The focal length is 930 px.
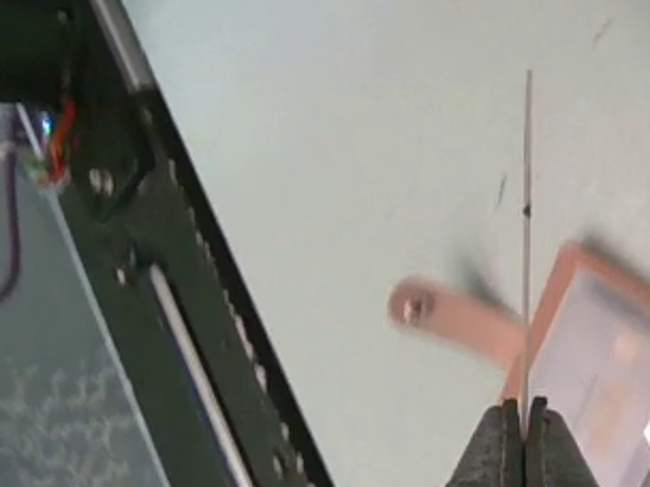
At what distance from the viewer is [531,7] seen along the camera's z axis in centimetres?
33.3

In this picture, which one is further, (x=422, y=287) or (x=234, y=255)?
(x=234, y=255)

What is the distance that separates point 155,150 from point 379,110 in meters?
0.176

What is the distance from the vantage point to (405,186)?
0.391 meters

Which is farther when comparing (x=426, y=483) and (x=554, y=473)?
(x=426, y=483)

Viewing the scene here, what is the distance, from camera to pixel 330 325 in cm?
43.6

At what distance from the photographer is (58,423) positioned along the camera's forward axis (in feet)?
2.150

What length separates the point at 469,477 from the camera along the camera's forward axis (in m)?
0.107

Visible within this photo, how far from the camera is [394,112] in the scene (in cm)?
39.2

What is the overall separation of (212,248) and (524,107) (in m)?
0.218

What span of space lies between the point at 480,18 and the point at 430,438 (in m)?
0.174

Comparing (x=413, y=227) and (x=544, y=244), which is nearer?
(x=544, y=244)

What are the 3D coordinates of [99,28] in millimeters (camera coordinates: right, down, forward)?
(-118, -115, 551)

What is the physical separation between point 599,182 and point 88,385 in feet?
1.318

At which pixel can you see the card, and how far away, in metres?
[527,216], 0.342 metres

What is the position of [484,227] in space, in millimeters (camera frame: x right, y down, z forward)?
(62, -7, 359)

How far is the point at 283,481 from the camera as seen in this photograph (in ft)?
1.554

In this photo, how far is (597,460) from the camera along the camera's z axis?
312 millimetres
